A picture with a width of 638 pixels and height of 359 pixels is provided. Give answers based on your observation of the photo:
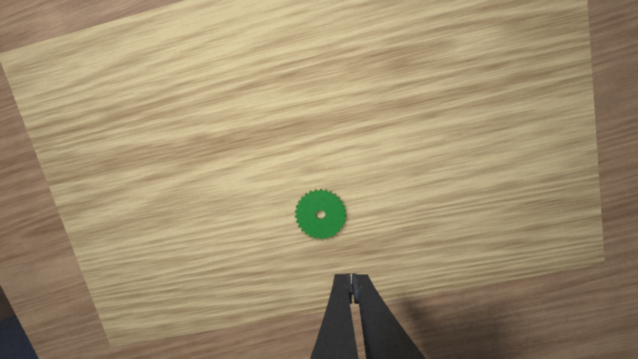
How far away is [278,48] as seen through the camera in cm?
29.3

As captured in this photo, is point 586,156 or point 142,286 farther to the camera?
point 142,286

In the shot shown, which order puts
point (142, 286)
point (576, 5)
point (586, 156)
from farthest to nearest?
point (142, 286), point (586, 156), point (576, 5)

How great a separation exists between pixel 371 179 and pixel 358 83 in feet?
0.333

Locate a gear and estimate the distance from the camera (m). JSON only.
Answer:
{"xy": [316, 222], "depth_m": 0.316}

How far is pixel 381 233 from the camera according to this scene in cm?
32.1

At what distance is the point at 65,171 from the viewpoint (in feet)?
1.083

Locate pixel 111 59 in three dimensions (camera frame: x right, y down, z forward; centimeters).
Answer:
(-22.2, -12.8, 30.5)

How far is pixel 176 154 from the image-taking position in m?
0.319

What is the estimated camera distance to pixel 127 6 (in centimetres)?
29.6

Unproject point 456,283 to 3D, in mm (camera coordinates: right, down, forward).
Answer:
(157, 119, 327)

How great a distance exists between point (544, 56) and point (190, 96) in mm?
361

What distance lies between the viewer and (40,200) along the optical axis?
0.341 m

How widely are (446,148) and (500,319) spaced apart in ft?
0.703

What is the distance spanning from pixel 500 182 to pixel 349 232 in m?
0.170

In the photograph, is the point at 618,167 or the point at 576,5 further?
the point at 618,167

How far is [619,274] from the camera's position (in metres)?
0.316

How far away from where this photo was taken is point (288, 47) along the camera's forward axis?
0.958 ft
